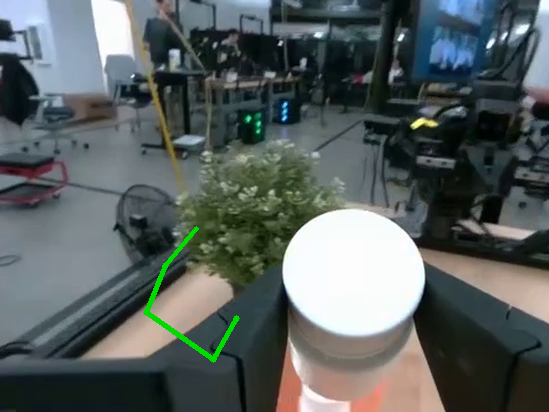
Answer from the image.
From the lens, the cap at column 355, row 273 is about 88 mm away.
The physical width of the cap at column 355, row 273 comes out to 33 mm.
